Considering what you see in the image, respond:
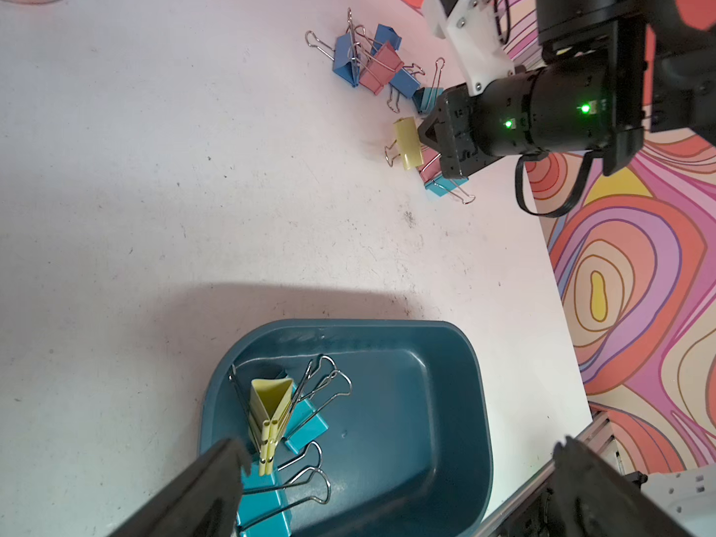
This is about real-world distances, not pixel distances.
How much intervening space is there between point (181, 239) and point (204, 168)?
0.201 feet

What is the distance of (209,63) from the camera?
12.45 inches

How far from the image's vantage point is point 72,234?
229 mm

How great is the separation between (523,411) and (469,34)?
1.437 ft

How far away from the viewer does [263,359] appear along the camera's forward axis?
0.27m

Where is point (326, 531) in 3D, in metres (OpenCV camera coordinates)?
(-0.023, 0.189, 0.257)

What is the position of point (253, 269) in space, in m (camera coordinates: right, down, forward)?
(-0.084, 0.001, 0.287)

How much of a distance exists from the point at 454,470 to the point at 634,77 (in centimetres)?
33.1

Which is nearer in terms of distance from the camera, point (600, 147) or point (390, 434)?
point (600, 147)

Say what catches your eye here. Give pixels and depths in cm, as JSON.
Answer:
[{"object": "dark teal storage box", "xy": [408, 416], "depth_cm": 33.1}, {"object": "yellow clip", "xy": [406, 143], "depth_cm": 37.6}]

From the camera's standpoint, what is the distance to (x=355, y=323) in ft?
0.81

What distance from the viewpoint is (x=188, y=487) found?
8.0cm

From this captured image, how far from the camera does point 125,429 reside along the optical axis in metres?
0.22

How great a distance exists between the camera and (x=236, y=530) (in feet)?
0.75

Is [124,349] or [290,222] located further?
[290,222]

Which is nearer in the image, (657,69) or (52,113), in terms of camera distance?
(657,69)

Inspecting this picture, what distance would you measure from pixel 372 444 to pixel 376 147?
0.31 metres

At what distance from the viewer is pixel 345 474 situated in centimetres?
27.9
